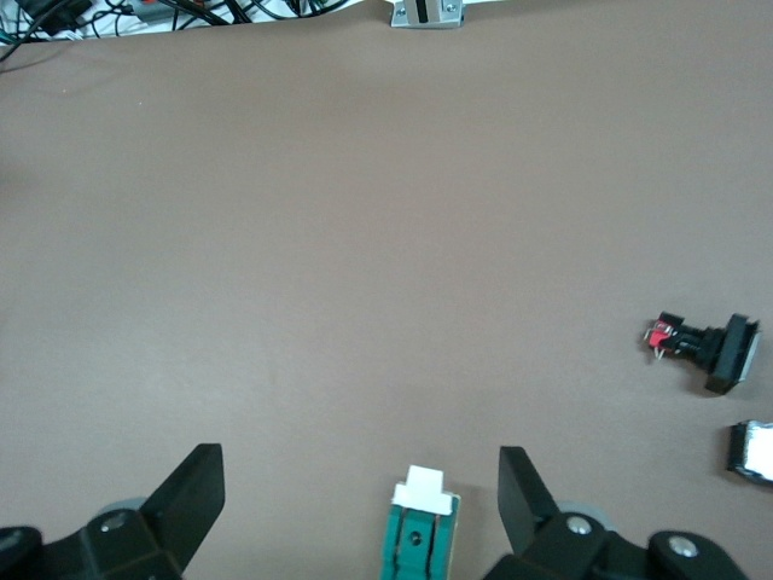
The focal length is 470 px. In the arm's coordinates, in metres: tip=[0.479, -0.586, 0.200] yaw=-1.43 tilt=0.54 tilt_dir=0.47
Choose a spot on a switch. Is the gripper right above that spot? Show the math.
Switch: at (424, 531)
Where the gripper would land: (422, 485)
Gap right in the image: about -0.001 m
Gap up in the image: about -0.027 m
Image right, in the arm's axes = (cos(yaw), sin(yaw)) = (cos(-1.43), sin(-1.43)) = (0.140, -0.990)
Image up, in the arm's axes = (-sin(yaw), cos(yaw)) = (0.990, 0.140)
Move = gap right * image right + gap up * image up = -0.001 * (0.140, -0.990) + (-0.027) * (0.990, 0.140) = (-0.027, -0.003) m
New position = tip + move = (0.479, -0.586) + (-0.027, -0.003) = (0.452, -0.589) m
Length of the move = sqrt((-0.027)^2 + (-0.003)^2) = 0.027 m
Lined up (within 0.02 m)? 0.027 >= 0.02, so no
